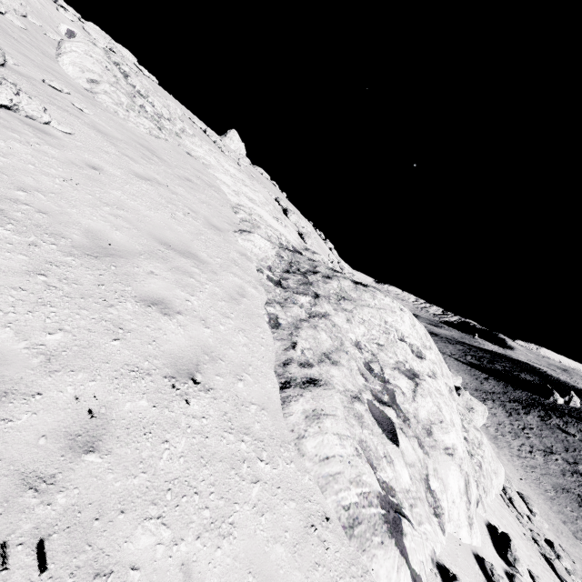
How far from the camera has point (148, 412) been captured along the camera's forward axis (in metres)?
3.06

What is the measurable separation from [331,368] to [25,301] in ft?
16.4

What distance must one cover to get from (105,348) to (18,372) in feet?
2.56

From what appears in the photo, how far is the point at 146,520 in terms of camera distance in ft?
7.91

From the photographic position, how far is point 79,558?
2002 mm

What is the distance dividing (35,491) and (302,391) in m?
3.58

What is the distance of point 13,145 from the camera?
516 cm

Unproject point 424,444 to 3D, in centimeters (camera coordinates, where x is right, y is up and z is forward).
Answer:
(305, -350, 666)

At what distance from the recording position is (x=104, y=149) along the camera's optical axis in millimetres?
7527

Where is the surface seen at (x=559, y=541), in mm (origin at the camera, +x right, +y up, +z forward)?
(16405, -15295, 17766)

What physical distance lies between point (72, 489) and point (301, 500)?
100.0 inches

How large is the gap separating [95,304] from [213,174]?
37.9ft

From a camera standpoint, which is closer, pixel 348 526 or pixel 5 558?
pixel 5 558

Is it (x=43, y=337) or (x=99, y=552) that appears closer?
(x=99, y=552)

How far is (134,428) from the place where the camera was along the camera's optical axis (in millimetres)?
2846

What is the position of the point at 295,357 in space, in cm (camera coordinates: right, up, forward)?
(8, -133, 578)

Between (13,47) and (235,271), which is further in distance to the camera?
(13,47)

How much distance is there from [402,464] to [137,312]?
5.27 meters

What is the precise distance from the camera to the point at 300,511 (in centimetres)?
351

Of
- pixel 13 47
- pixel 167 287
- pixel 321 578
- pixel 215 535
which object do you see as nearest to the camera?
pixel 215 535

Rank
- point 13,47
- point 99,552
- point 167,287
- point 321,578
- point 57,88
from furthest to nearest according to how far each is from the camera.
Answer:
point 13,47, point 57,88, point 167,287, point 321,578, point 99,552

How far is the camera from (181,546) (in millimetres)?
2453

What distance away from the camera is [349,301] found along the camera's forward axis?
8766 mm
